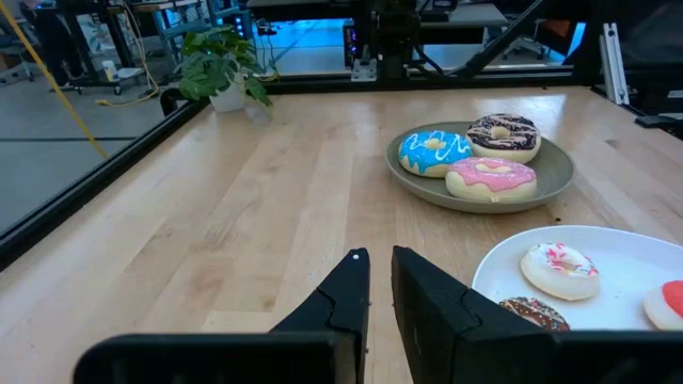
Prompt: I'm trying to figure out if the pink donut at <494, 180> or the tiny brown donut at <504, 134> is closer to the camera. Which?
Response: The pink donut

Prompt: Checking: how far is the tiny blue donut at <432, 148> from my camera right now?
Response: ~39.2 cm

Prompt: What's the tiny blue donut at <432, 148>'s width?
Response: ~8.0 cm

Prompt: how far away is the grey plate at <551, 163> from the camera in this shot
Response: ~37.5 cm

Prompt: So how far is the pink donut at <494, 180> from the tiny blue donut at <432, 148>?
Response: ~9.4 cm

